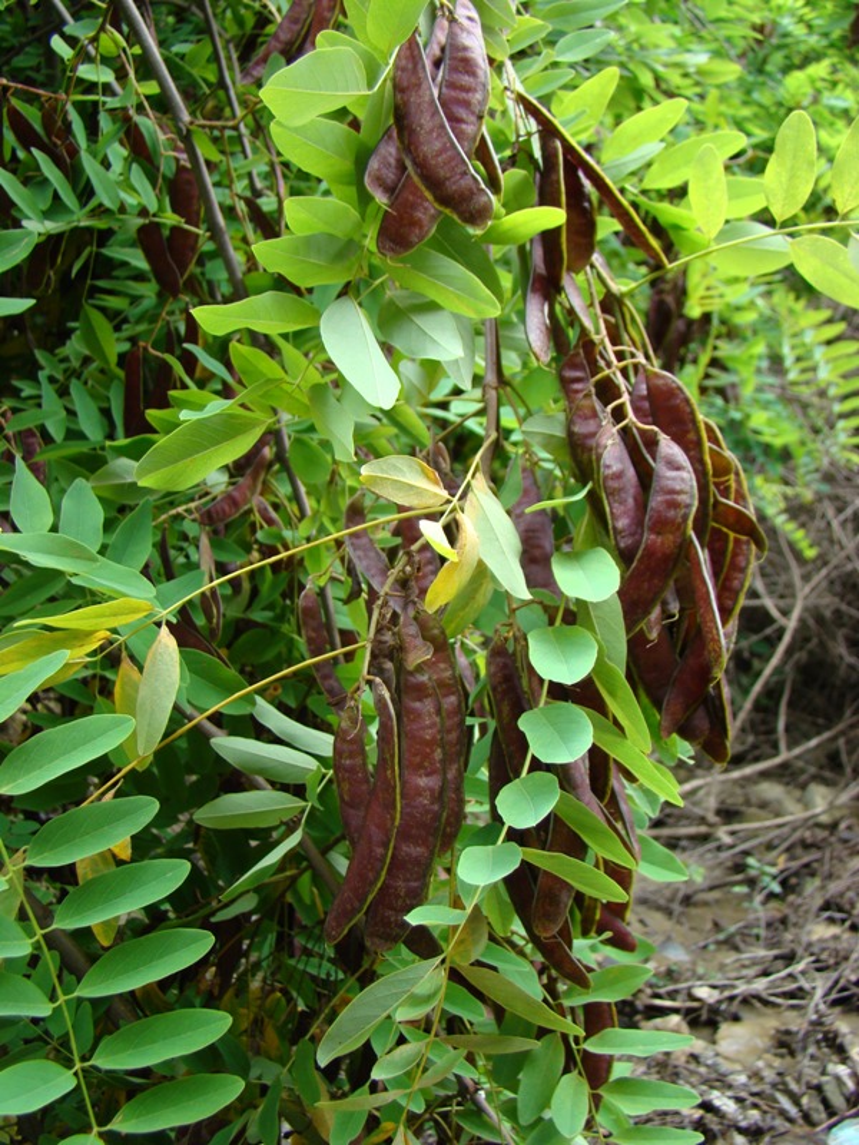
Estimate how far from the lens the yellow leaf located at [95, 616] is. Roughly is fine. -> 19in
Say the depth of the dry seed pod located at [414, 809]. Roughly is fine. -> 19in
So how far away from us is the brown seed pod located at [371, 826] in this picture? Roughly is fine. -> 19in
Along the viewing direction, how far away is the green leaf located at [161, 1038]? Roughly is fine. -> 19in
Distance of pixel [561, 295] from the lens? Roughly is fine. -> 21in
